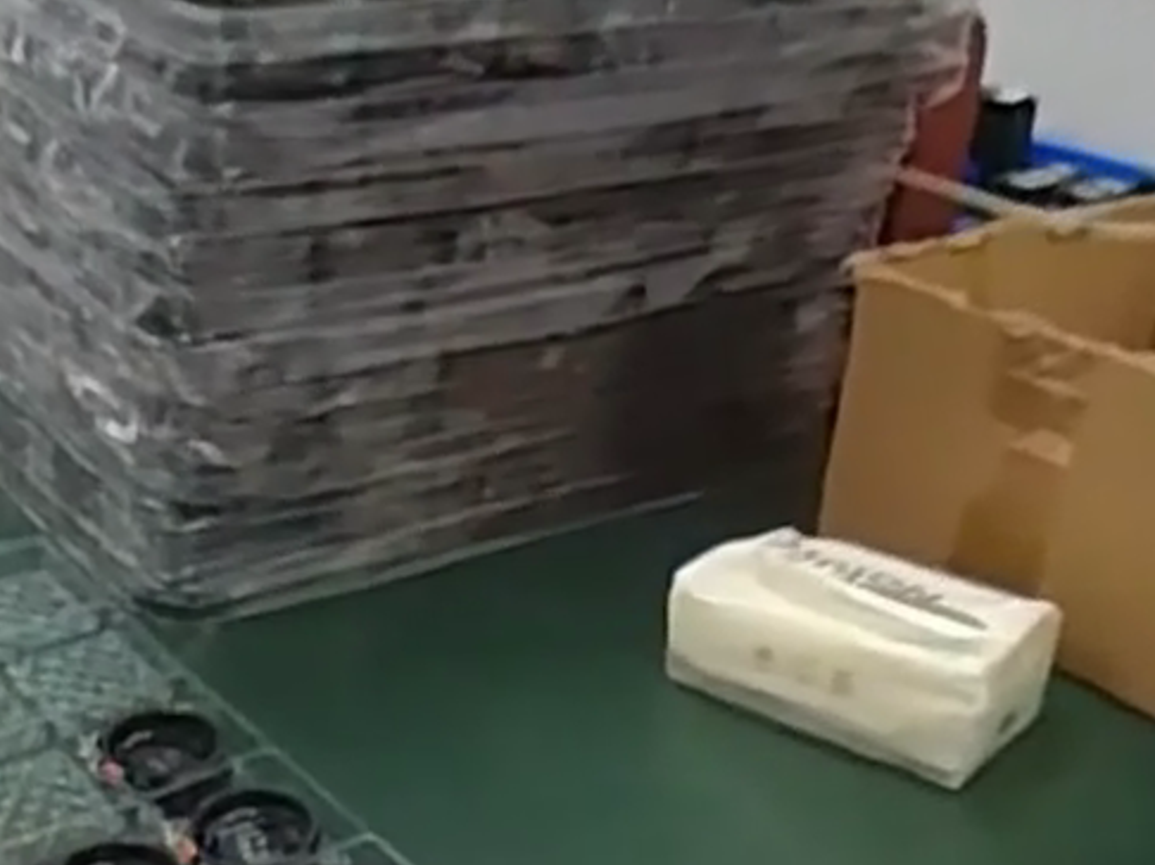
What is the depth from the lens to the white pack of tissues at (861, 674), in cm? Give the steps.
Edge pixels: (669, 591), (1043, 704)
True span across the line of sight: about 17.0 cm
Span in the image = sqrt((1043 - 669)^2 + (704 - 591)^2) = 391 px
Focal length: about 1650 px
Distance = focal length * true span / span in the image = 1650 * 17.0 / 391 = 71.7 cm
